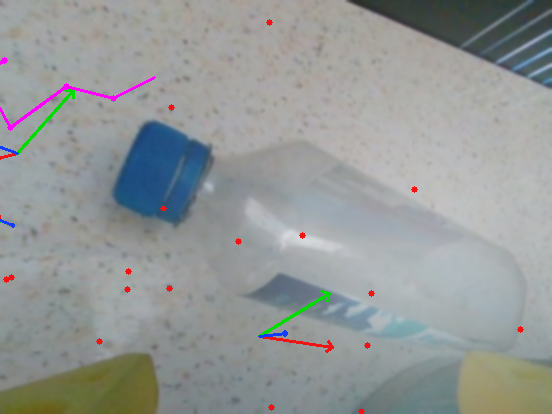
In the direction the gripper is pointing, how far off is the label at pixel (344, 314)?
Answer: around 5.2cm
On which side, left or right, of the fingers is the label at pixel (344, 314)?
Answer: right
